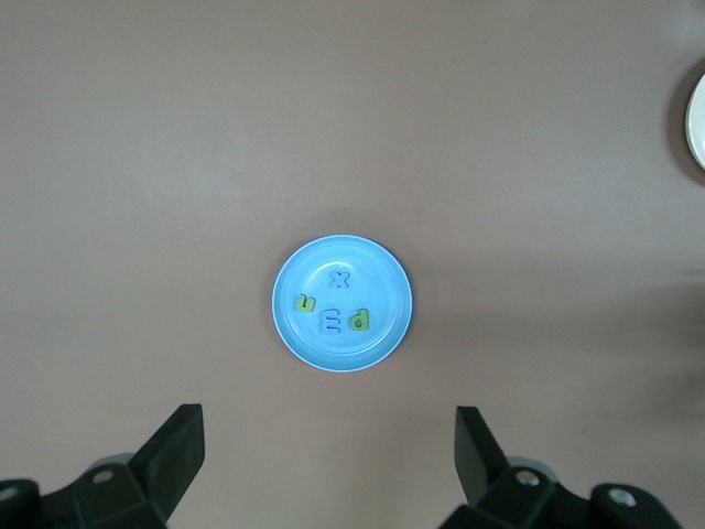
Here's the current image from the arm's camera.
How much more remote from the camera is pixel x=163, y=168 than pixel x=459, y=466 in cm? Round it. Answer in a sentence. The depth of pixel x=163, y=168 minus the depth of pixel x=459, y=466 comes out to 46cm.
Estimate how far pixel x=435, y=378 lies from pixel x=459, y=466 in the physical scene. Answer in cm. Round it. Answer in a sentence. The distance from pixel x=459, y=466 to pixel x=435, y=378 is 53cm.
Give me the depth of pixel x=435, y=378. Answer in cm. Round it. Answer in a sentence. The distance from the camera to pixel x=435, y=378 is 65cm.
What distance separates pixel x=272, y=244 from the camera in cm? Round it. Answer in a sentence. Pixel x=272, y=244 is at a depth of 62cm.
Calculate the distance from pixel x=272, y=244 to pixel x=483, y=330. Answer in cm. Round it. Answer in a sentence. The actual distance between pixel x=272, y=244 and pixel x=483, y=330 is close to 34cm.
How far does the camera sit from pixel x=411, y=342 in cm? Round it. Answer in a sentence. The estimated depth of pixel x=411, y=342 from the camera is 64cm.
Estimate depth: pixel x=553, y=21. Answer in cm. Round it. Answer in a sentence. In camera coordinates, pixel x=553, y=21 has a depth of 59cm.
